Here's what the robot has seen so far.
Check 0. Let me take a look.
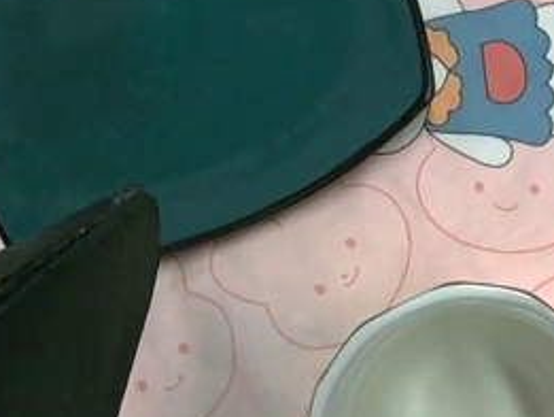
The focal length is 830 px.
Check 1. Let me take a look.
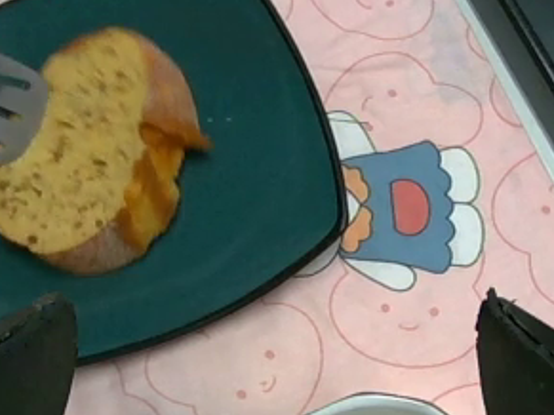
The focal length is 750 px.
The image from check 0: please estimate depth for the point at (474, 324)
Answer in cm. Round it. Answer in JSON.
{"result_cm": 22}
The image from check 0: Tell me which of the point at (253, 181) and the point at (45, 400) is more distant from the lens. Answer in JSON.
{"result": "point at (253, 181)"}
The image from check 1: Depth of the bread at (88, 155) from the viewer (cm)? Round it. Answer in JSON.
{"result_cm": 33}
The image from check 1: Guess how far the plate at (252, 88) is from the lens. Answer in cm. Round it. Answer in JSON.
{"result_cm": 35}
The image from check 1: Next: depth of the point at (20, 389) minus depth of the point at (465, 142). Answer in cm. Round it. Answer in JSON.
{"result_cm": -22}
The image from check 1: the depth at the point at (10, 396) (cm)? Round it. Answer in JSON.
{"result_cm": 12}
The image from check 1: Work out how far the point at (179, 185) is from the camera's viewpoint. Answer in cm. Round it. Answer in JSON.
{"result_cm": 34}
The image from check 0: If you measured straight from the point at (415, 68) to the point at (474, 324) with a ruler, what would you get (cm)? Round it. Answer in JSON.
{"result_cm": 12}
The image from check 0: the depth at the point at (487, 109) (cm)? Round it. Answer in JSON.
{"result_cm": 32}
